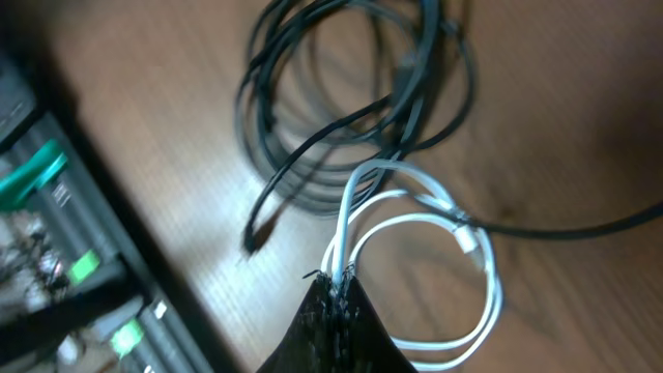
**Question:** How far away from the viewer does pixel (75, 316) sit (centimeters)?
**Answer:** 20.8 cm

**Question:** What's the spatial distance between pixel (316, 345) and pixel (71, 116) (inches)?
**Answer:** 12.2 in

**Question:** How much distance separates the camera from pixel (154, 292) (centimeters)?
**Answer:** 24.6 cm

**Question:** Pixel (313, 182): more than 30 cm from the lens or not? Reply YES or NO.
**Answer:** NO

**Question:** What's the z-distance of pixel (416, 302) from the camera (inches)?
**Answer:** 8.8 in

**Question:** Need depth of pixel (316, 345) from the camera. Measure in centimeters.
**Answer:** 6.5 cm

